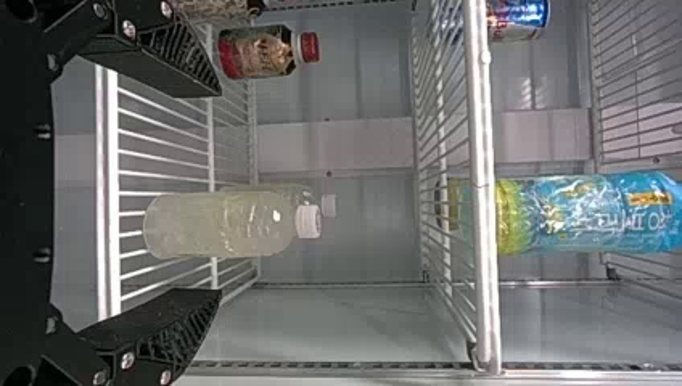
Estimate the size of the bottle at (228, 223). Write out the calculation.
True span ~ 15.2 cm
Edges: (143, 225), (319, 222)
Span in the image = sqrt((319 - 143)**2 + (225 - 222)**2) = 176 px
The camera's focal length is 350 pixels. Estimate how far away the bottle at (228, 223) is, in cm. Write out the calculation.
Depth = focal length * true span / span in the image = 350 * 15.2 / 176 = 30.2 cm
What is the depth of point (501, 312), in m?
0.41
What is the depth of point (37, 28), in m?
0.08
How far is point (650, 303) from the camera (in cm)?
43.1
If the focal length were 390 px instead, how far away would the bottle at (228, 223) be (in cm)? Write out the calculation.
Depth = focal length * true span / span in the image = 390 * 15.2 / 176 = 33.7 cm
